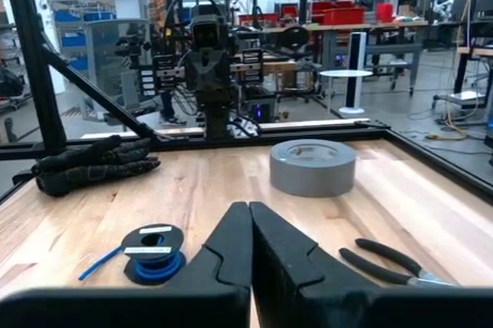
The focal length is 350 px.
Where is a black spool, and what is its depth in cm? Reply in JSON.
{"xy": [151, 245], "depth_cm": 38.4}
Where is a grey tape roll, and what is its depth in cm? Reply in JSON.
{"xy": [310, 162], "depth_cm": 51.7}
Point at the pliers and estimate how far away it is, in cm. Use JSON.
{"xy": [380, 271], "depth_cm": 34.6}
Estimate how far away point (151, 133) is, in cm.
74.3
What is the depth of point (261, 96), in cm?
253.4
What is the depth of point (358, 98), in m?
4.17
